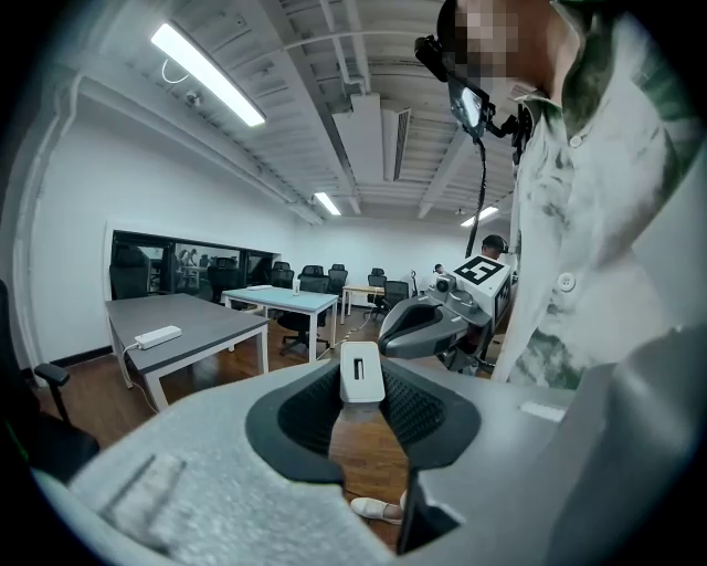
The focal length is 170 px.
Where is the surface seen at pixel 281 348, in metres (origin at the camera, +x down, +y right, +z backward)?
(0.906, -0.952, -1.988)

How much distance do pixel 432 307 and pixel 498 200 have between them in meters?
4.109

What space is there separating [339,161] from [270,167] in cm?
143.9

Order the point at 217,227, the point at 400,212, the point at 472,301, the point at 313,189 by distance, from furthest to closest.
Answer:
the point at 400,212
the point at 313,189
the point at 217,227
the point at 472,301

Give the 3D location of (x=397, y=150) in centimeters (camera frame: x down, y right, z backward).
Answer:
(-153.8, 51.6, -166.1)

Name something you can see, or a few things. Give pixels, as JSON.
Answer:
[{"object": "small white charger-like block", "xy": [361, 374]}, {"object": "power strip", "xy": [156, 336]}]

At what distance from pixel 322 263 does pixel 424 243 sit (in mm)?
2674

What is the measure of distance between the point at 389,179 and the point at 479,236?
9.760ft

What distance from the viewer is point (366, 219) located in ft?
13.536

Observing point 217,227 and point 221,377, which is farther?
point 217,227

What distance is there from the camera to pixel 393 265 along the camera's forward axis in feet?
13.271

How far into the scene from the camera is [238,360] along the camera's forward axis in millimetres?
1585

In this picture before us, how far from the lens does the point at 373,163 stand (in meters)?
1.925

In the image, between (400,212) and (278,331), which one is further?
(400,212)

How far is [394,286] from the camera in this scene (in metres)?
2.817

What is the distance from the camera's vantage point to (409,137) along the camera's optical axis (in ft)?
5.478

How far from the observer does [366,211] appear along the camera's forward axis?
4113mm

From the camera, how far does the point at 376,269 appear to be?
3898mm
